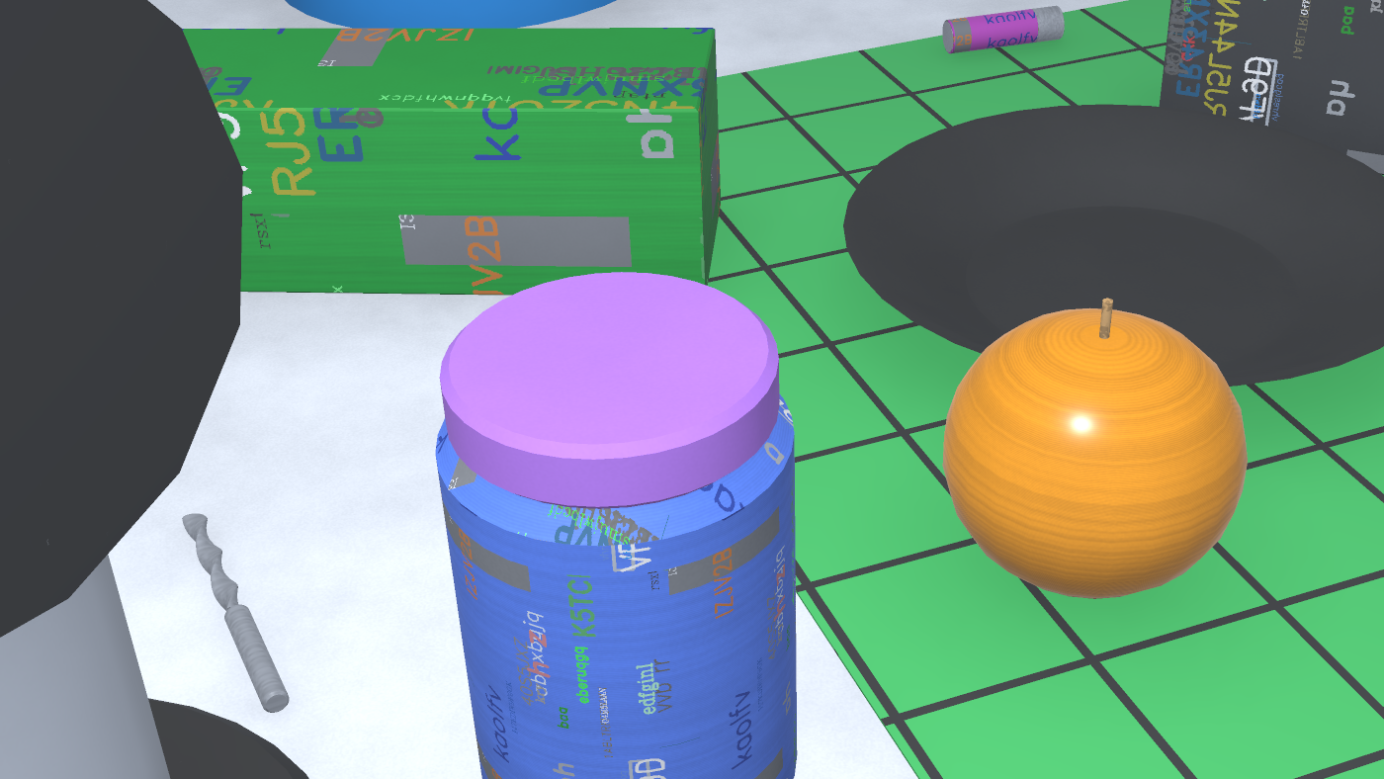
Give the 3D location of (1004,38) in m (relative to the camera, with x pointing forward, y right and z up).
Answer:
(0.762, 0.132, 0.149)

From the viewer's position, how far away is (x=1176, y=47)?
0.669 metres

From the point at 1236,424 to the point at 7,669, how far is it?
0.960ft

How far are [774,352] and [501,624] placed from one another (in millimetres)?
77

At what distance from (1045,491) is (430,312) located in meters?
0.250

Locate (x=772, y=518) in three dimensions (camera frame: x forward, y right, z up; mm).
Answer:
(360, 16, -26)

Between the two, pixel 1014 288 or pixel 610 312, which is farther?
pixel 1014 288

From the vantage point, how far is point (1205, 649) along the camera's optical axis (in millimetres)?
452

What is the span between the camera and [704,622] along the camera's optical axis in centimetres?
35.7

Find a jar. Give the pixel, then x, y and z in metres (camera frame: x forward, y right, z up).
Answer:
(623, 532), at (0.341, -0.013, -0.027)

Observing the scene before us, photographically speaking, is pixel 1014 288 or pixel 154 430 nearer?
pixel 154 430

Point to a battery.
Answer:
(1002, 29)

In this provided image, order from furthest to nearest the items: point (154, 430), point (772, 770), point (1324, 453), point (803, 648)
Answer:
point (1324, 453), point (803, 648), point (772, 770), point (154, 430)

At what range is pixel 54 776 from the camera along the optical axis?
0.296 meters

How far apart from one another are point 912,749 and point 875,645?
0.038 meters

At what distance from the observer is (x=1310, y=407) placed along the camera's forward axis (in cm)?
53.8

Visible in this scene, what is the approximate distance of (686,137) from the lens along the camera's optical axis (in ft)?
1.877

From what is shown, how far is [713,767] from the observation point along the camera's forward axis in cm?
37.9

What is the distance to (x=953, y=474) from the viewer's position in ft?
1.499
